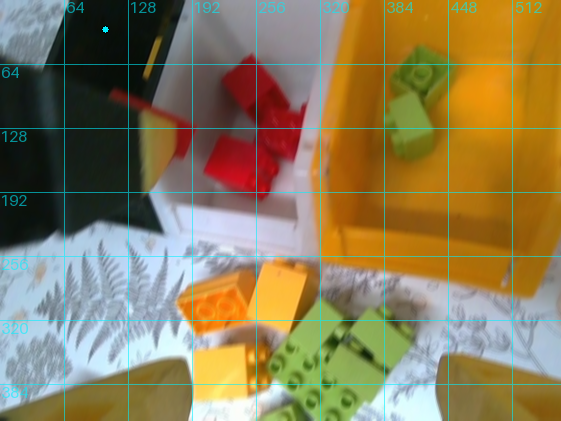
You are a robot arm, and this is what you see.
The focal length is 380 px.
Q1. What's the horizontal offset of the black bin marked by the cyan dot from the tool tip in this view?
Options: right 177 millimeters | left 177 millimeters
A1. left 177 millimeters

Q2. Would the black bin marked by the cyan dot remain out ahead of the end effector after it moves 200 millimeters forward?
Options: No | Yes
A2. Yes

